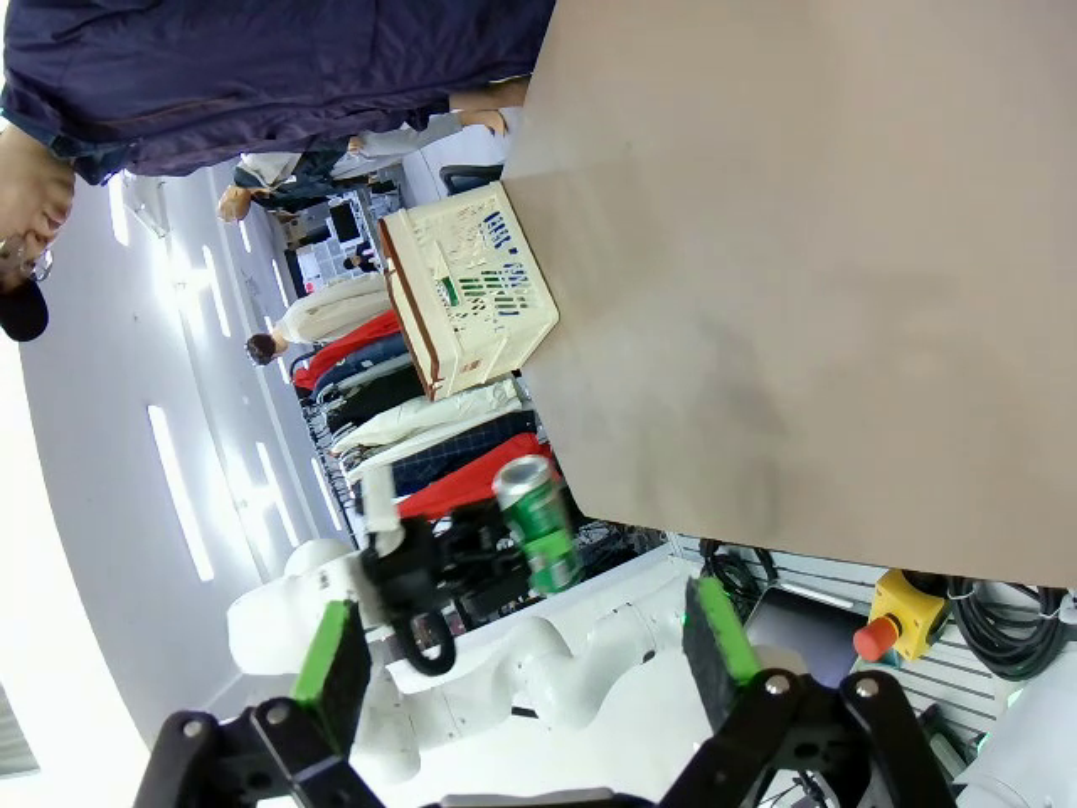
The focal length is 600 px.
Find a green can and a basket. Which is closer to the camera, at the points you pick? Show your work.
Green can: pixel (525, 487), depth ~ 52.8 cm
Basket: pixel (468, 293), depth ~ 88.0 cm
Comparison: 52.8 < 88.0
Closer to the camera: green can
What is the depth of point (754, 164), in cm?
38.1
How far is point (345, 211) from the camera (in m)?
5.450
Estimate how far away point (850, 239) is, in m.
0.329
